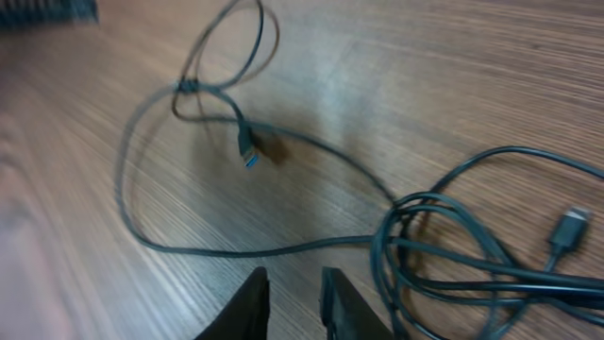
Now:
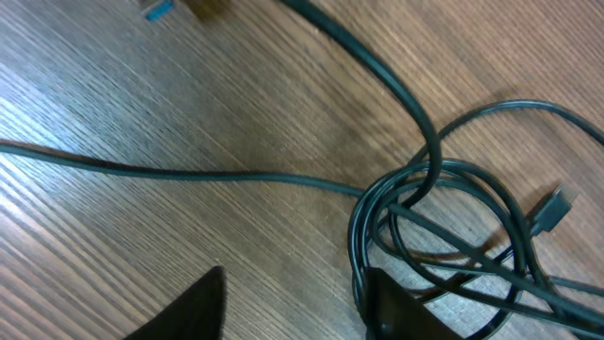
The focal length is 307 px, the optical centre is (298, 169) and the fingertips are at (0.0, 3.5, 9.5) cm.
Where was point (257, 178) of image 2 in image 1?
[311, 245]
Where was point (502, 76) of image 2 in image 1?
[469, 141]
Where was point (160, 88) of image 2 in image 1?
[258, 203]
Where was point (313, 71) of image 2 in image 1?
[338, 173]
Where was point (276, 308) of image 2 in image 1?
out of view
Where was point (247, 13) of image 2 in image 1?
[298, 153]
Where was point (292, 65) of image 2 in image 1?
[326, 173]
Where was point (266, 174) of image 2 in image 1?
[317, 242]
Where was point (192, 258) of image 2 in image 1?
[276, 316]
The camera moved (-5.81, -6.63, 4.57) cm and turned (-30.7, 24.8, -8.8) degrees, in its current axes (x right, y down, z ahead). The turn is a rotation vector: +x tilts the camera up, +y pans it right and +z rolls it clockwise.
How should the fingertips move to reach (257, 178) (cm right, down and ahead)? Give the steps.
Match in image 1: (311, 245)
Lens distortion: small
Without the rotation = (311, 245) rotated by (30.7, -24.8, 8.8) degrees = (168, 63)
Disparity in y = 63 - 178 = -115 px
Pixels from centre = 63 - 169 = -106 px
Depth = (focal length · move down - pixels from centre · move ahead) / disparity = (307 · (-6.63) - (-106) · 4.57) / (-115) = (-2035.41 - (-484.42)) / (-115) = -1550.99 / (-115) = 13.5 cm
Right of the camera = (x - centre x) · depth / focal length = (257 - 298) · 13.5 / 307 = -1.8 cm
Down from the camera = (y - centre y) · depth / focal length = (178 - 169) · 13.5 / 307 = 0.4 cm
From the fingertips = (right, down, depth) - fingertips = (-1.8, 0.4, 13.5) - (0.0, 3.5, 9.5) = (-1.8, -3.1, 4.0) cm
Between the fingers? no
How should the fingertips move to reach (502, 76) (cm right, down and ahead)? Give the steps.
Match in image 1: (469, 141)
Lens distortion: small
Without the rotation = (469, 141) rotated by (30.7, -24.8, 8.8) degrees = (350, -15)
Disparity in x = 350 - 502 = -152 px
Pixels from centre = 350 - 298 = 52 px
Depth = (focal length · move right - pixels from centre · move ahead) / disparity = (307 · (-5.81) - 52 · 4.57) / (-152) = (-1783.67 - 237.64) / (-152) = -2021.31 / (-152) = 13.3 cm
Right of the camera = (x - centre x) · depth / focal length = (502 - 298) · 13.3 / 307 = 8.8 cm
Down from the camera = (y - centre y) · depth / focal length = (76 - 169) · 13.3 / 307 = -4.0 cm
From the fingertips = (right, down, depth) - fingertips = (8.8, -4.0, 13.3) - (0.0, 3.5, 9.5) = (8.8, -7.5, 3.8) cm
Between the fingers? no
